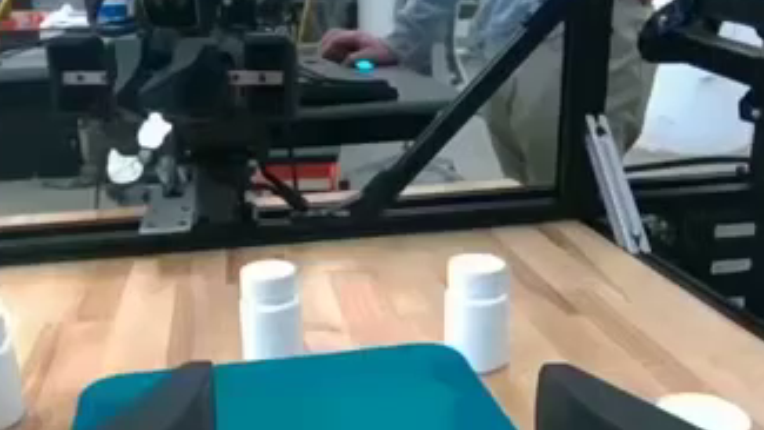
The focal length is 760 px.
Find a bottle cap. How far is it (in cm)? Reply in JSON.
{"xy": [478, 269], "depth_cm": 58.1}
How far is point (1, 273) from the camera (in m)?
0.892
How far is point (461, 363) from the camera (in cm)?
43.2
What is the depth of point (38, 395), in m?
0.617
